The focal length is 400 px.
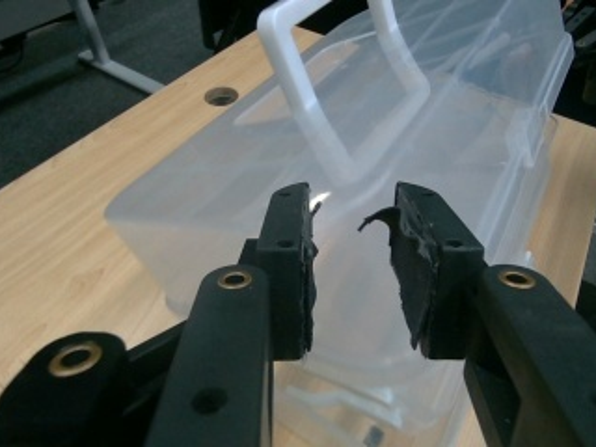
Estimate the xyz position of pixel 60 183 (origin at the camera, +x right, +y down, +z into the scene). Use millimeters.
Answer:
(-277, -47, 486)

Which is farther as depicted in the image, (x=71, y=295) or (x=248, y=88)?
(x=248, y=88)

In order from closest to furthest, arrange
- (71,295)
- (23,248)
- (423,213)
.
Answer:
(423,213) < (71,295) < (23,248)

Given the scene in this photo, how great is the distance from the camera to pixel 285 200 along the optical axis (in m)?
0.11

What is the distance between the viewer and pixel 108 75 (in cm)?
179.5

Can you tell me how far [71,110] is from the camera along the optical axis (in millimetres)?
1635

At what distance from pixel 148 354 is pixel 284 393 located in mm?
289

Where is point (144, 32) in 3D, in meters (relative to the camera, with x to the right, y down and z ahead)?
(-0.765, -0.956, 2.053)

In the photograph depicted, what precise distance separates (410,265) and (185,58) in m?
2.04

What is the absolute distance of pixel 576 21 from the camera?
32.9cm

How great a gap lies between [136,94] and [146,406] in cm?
185.3

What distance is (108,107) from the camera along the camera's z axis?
1651 millimetres

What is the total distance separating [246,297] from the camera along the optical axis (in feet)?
0.23

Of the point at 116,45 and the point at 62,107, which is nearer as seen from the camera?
the point at 62,107

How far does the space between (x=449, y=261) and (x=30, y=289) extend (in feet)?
1.41

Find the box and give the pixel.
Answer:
(207, 215)

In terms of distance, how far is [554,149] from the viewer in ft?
1.73

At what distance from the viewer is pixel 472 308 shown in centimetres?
7.9
